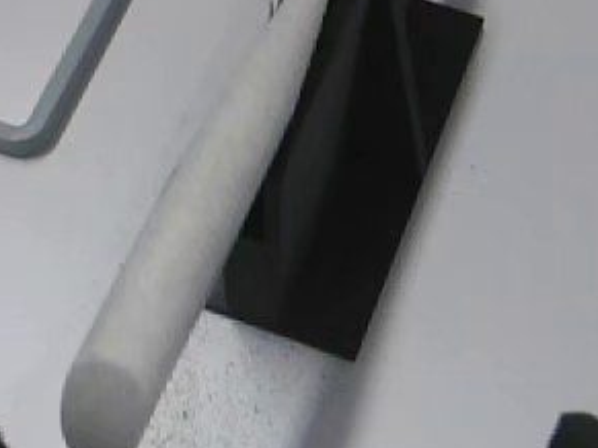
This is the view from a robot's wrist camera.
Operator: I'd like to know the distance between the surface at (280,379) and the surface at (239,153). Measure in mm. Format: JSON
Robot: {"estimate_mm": 146}
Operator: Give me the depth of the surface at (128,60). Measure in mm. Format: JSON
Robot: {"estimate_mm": 409}
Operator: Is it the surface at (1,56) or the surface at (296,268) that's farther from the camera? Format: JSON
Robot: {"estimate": "surface at (1,56)"}
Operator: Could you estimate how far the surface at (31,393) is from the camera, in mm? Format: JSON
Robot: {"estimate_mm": 347}
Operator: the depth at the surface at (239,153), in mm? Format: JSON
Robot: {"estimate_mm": 224}
